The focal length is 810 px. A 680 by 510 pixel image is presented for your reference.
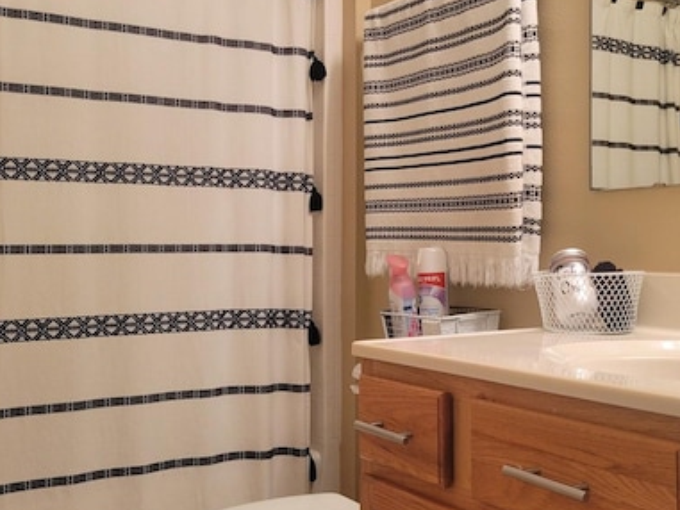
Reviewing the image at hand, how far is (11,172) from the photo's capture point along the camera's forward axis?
1.82 metres

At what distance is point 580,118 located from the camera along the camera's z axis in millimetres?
1509

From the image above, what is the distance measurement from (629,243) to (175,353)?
111 cm

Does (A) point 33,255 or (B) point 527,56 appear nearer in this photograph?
(B) point 527,56

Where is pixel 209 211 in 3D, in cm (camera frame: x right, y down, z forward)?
(-32, -11, 202)

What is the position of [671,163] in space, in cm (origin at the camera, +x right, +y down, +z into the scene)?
(56, -16, 133)

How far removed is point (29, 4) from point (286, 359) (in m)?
1.03

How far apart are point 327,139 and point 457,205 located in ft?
1.90

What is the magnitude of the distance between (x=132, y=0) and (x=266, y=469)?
1.20m

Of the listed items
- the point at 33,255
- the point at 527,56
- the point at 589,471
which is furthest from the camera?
the point at 33,255

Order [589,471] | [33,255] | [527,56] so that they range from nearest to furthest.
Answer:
[589,471]
[527,56]
[33,255]

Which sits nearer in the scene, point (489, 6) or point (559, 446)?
point (559, 446)

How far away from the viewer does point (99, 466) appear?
75.6 inches

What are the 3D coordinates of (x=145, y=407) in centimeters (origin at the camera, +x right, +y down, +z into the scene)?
(-46, 36, 196)

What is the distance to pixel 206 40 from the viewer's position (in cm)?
202

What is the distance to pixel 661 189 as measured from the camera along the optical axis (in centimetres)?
135

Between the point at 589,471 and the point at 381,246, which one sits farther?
the point at 381,246

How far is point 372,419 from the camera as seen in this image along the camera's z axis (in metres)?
1.21

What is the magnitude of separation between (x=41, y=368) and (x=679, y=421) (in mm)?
1481

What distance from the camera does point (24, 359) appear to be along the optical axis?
1.84m

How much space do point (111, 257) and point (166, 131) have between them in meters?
0.33

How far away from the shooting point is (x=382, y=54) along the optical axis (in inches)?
76.7

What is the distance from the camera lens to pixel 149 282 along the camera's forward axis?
1.96m
